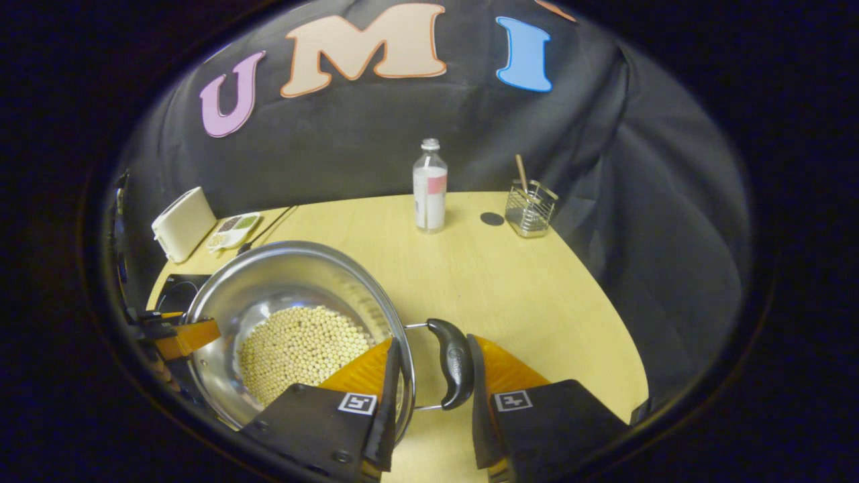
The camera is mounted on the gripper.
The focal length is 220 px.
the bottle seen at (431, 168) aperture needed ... 6 centimetres
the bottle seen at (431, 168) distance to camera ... 35 centimetres
